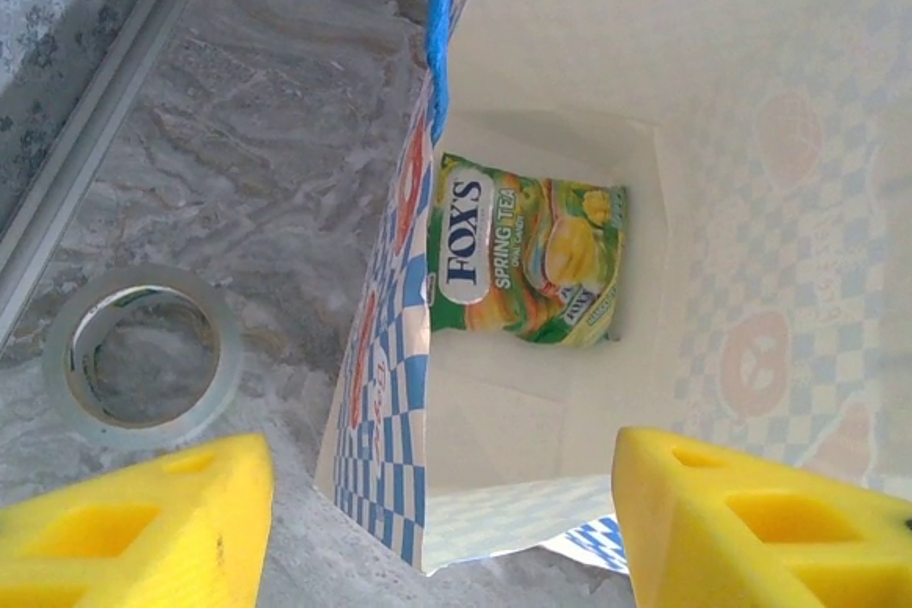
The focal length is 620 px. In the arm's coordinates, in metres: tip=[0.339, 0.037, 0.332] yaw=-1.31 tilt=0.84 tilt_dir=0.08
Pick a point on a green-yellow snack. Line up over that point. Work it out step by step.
Green-yellow snack: pixel (528, 253)
Where the gripper would land: (395, 467)
Gap right in the picture ≈ 0.120 m
Gap up in the picture ≈ 0.141 m
Picture right, in the arm's axes = (cos(yaw), sin(yaw)) = (cos(-1.31), sin(-1.31)) = (0.258, -0.966)
Picture up, in the arm's axes = (-sin(yaw), cos(yaw)) = (0.966, 0.258)
Move = gap right · picture right + gap up · picture up = 0.120 · (0.258, -0.966) + 0.141 · (0.966, 0.258) = (0.167, -0.080) m
New position = tip + move = (0.339, 0.037) + (0.167, -0.080) = (0.506, -0.043) m
Distance to move = √(0.167² + (-0.080)²) = 0.185 m
Lined up before moving (within 0.02 m)? 0.185 ≥ 0.02, so no
